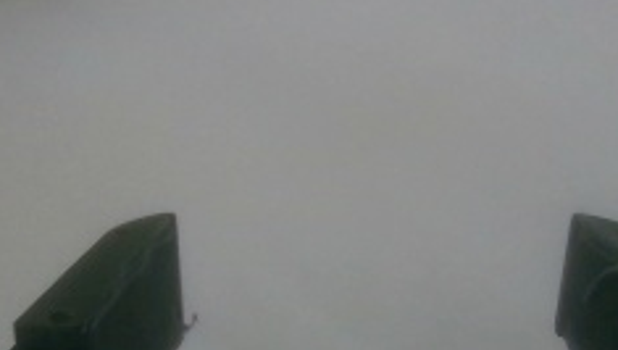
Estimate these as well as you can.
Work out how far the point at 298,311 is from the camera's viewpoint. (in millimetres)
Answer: 177 mm.
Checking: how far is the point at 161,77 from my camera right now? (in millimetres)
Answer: 285 mm.
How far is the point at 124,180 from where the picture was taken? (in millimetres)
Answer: 225 mm.
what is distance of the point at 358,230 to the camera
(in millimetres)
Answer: 205 mm.
